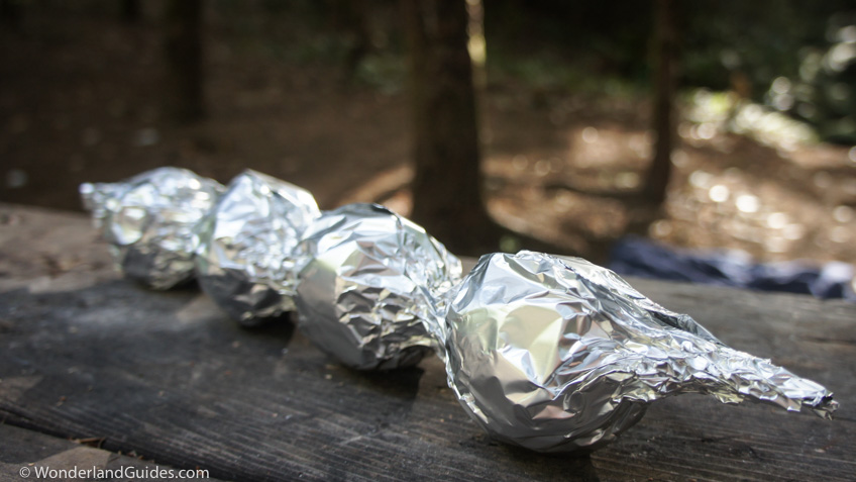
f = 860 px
the crumpled foil @ [586, 355]_width (inches) ... 2.7
the crumpled foil @ [586, 355] end-to-end length (inches) ... 5.7
